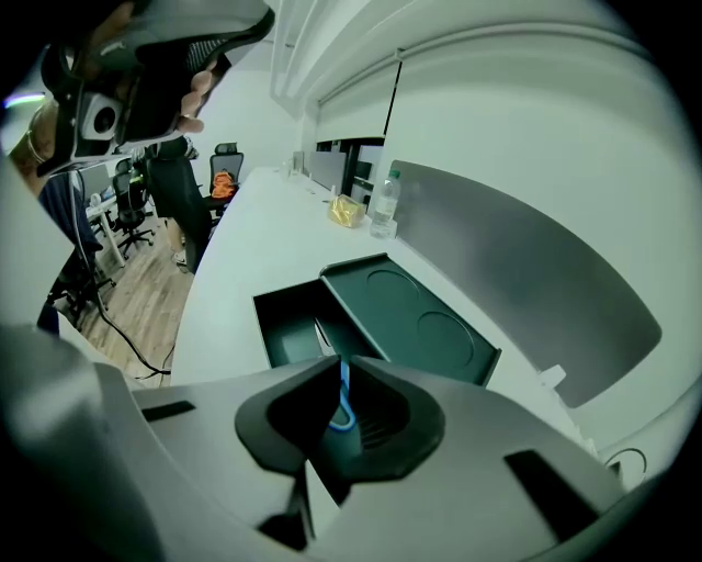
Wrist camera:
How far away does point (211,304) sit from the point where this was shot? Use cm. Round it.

The depth is 24 centimetres.

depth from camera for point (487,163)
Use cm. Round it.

43 centimetres, roughly.

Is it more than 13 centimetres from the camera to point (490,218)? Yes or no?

Yes.

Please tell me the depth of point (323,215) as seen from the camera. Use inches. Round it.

Approximately 26 inches.

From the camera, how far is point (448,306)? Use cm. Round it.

23 centimetres, roughly.

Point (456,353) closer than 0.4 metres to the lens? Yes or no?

Yes.

